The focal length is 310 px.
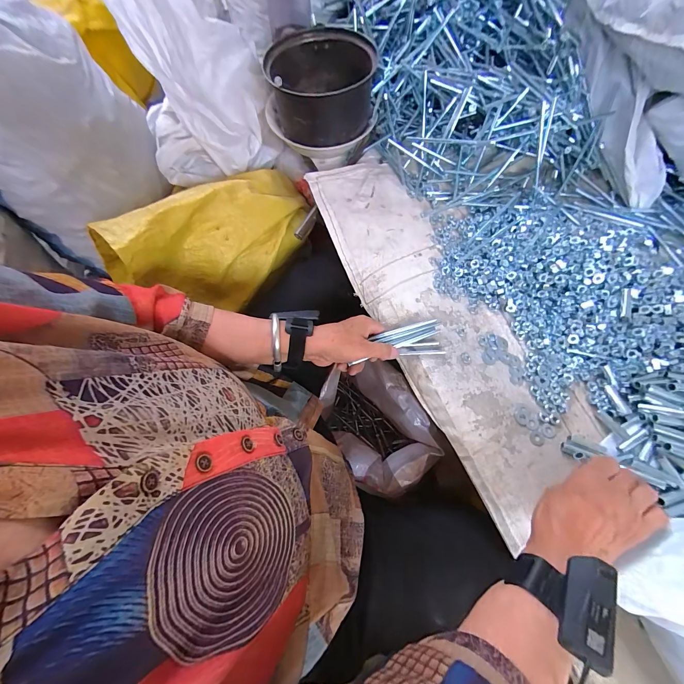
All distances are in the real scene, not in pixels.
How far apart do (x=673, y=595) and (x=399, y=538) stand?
0.271 m

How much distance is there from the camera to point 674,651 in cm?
27.9

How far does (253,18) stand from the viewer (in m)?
0.534

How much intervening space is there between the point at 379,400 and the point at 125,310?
47.3 cm

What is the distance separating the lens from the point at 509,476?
391mm

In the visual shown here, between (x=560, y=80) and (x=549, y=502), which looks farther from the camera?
(x=560, y=80)

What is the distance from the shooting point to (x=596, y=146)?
0.516 meters

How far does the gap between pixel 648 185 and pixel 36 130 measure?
87.8cm

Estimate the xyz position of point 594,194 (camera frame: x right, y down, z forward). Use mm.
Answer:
(433, -253, 528)

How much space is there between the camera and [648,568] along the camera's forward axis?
0.996 ft

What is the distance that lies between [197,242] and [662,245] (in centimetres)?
73.4

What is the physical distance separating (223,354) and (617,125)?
2.299ft

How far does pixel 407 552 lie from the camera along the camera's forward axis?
0.414 m

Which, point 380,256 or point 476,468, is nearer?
point 476,468

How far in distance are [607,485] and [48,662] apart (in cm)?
44.7

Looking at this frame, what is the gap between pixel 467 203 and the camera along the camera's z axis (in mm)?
527

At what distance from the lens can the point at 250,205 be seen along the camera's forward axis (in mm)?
511

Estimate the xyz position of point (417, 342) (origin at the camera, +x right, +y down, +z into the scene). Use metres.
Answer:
(0.110, 0.001, 0.452)

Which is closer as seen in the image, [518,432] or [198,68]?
[518,432]

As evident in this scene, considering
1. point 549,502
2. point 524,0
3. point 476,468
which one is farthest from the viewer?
point 524,0

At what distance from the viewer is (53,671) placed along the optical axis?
5.04 inches

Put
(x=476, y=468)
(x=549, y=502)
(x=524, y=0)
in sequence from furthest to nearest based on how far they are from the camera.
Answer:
(x=524, y=0)
(x=476, y=468)
(x=549, y=502)

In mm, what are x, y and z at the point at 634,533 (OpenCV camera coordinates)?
(290, 189, 305)
